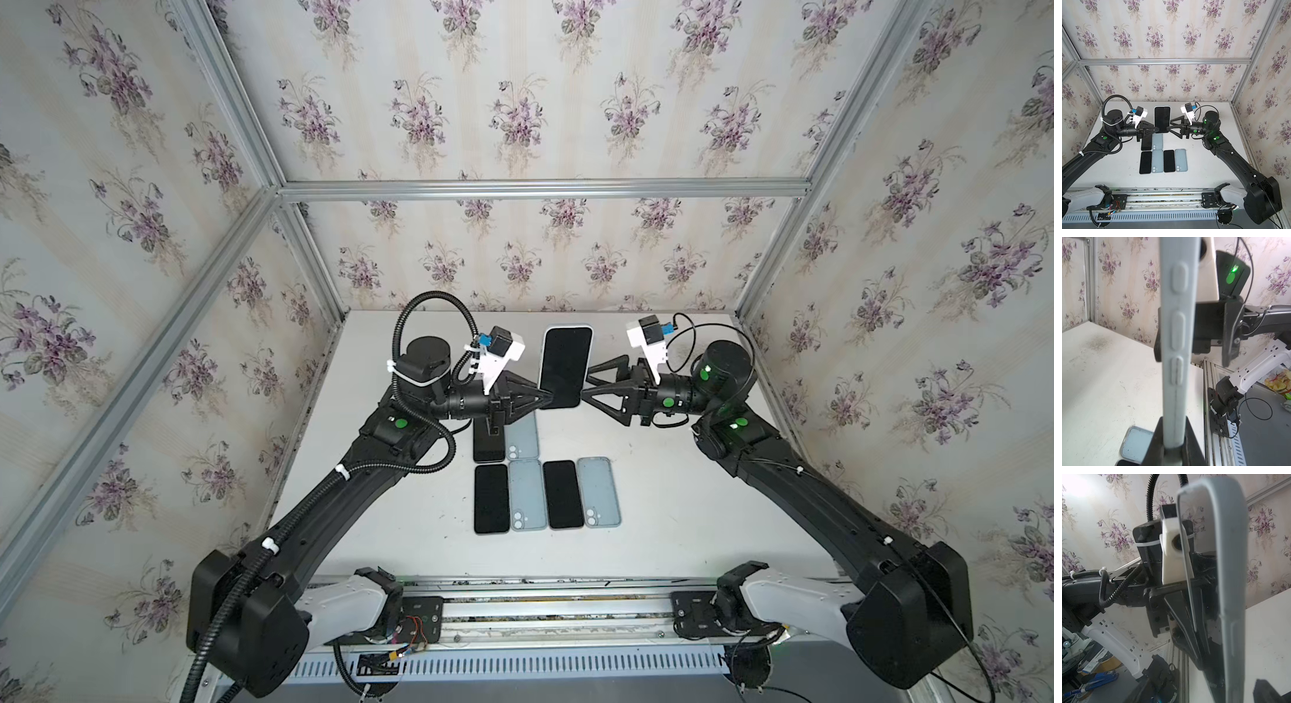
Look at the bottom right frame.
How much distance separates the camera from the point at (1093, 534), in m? About 0.716 meters
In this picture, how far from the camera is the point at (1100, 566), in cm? About 75.5 centimeters
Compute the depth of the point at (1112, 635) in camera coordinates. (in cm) About 48.3 centimeters
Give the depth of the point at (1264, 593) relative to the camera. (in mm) About 762 millimeters
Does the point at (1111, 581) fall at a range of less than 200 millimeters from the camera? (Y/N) N
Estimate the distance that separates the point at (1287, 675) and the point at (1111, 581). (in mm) About 471 millimeters
